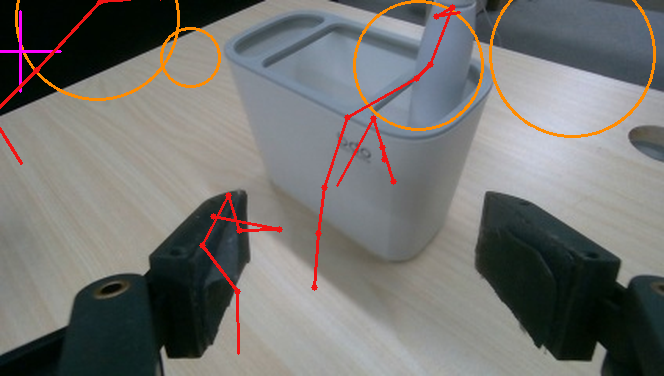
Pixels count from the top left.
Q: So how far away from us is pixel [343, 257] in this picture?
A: ~23.4 centimeters
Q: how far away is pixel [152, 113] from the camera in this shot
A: ~36.1 centimeters
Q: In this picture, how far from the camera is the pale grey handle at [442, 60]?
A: ~14.4 centimeters
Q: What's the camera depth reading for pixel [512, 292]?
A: ~8.2 centimeters
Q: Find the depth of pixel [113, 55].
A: ~73.9 centimeters
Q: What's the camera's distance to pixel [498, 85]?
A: ~35.4 centimeters
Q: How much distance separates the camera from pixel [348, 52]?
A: ~23.0 centimeters
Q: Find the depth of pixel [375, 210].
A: ~19.0 centimeters
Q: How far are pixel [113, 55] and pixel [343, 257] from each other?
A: ~77.8 centimeters
